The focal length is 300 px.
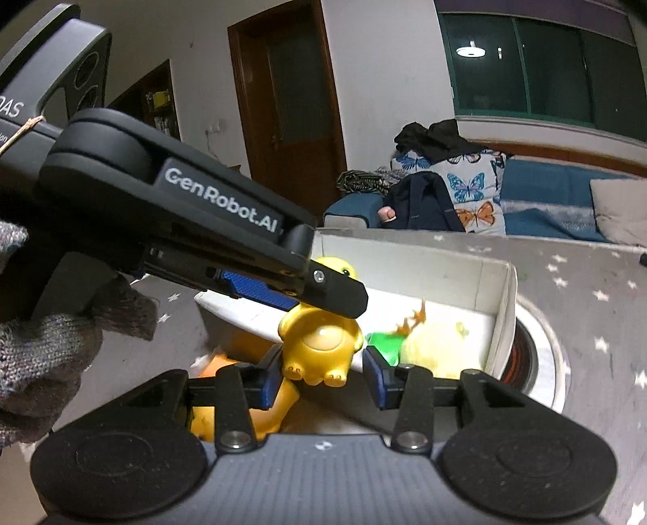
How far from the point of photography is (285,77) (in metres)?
2.111

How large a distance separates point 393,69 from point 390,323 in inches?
77.94

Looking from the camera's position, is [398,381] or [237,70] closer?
[398,381]

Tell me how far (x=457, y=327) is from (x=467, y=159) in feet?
5.007

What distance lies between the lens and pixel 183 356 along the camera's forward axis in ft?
1.076

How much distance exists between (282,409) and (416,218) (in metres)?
1.185

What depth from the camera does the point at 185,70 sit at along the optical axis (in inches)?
84.92

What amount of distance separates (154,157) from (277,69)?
2730 mm

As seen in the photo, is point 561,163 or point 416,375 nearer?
point 416,375

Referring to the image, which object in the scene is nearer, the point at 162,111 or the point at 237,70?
the point at 237,70

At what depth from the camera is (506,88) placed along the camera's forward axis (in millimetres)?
1769

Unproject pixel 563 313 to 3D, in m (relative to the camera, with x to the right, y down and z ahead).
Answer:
(0.295, 0.040, 0.282)

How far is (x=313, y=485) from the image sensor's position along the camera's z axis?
0.144ft

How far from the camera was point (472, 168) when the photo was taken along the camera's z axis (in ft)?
4.558

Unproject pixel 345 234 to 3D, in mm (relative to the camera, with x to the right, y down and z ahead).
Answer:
(45, -99, 627)

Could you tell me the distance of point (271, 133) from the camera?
7.836 ft

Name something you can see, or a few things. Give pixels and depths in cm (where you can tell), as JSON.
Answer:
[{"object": "round white mat", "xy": [546, 355], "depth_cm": 24.0}, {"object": "yellow plush chick", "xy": [429, 351], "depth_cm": 20.8}, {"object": "orange packet", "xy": [220, 360]}]

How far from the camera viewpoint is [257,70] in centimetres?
208.1
